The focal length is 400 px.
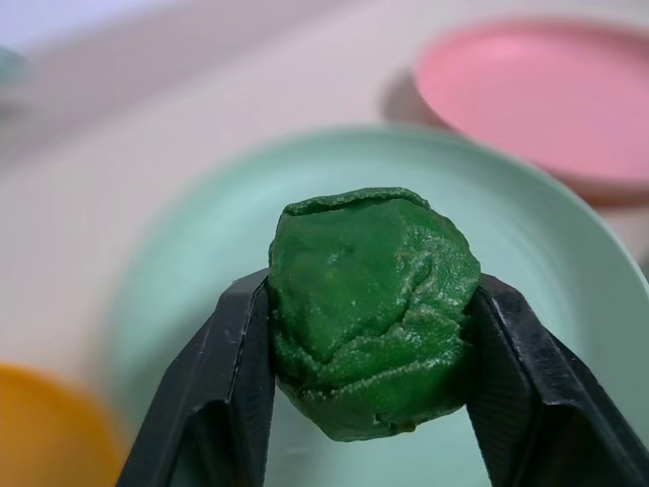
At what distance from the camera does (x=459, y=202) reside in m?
0.187

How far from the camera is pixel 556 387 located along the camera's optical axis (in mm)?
61

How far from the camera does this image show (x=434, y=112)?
22.0cm

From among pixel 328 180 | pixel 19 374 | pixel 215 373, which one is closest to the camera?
pixel 215 373

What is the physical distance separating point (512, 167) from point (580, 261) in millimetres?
53

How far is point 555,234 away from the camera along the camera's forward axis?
0.554ft

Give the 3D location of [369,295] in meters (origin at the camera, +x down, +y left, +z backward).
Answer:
(0.010, -0.008, -0.075)

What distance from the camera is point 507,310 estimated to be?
74 millimetres

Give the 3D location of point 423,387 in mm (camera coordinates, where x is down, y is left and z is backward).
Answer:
(26, -18, -73)

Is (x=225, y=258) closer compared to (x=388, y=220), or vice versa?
(x=388, y=220)

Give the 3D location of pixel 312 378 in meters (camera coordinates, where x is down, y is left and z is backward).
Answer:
(0.024, 0.002, -0.072)

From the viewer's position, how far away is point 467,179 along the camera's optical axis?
0.637 feet

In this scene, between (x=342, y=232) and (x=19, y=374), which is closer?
(x=342, y=232)

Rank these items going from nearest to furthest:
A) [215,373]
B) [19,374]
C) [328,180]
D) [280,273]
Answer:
[215,373], [280,273], [19,374], [328,180]

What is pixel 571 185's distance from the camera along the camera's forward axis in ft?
0.619

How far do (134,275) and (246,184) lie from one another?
0.229 ft

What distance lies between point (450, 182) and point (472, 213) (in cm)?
2.2

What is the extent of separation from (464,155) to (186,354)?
17.5cm

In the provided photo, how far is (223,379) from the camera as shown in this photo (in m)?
0.062

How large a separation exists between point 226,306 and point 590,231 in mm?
161

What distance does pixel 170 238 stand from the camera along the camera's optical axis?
0.589ft

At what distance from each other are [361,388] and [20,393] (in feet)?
0.442
